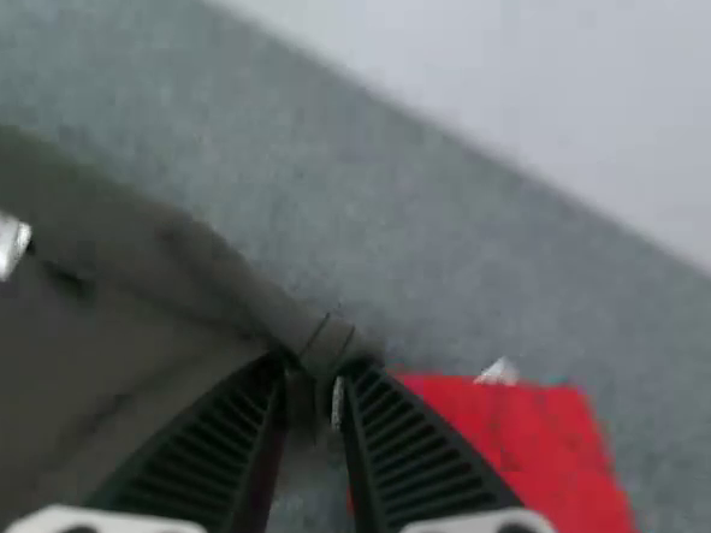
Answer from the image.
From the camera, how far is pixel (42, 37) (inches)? 16.6 inches
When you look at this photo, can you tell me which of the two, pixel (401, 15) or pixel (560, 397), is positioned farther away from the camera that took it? pixel (401, 15)
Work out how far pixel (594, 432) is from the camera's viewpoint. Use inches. 15.0 inches
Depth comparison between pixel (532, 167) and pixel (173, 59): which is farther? pixel (532, 167)
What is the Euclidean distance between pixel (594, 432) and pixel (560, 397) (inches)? 1.3 inches
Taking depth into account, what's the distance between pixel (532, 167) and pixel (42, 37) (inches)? 18.1 inches
